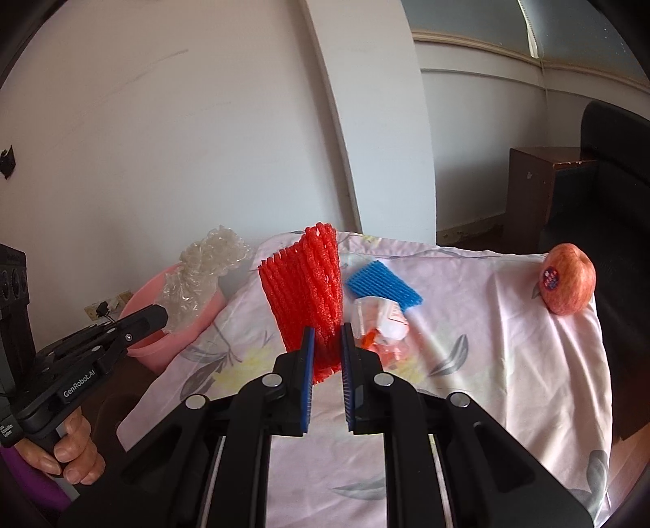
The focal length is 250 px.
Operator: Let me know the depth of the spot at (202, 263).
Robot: 18.0 centimeters.
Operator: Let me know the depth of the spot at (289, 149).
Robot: 70.3 centimeters.
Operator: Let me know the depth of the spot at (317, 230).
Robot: 15.3 centimeters.
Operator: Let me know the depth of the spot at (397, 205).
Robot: 74.7 centimeters.
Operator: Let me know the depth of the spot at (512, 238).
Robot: 68.5 centimeters.
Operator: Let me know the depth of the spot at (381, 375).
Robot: 8.1 centimeters.
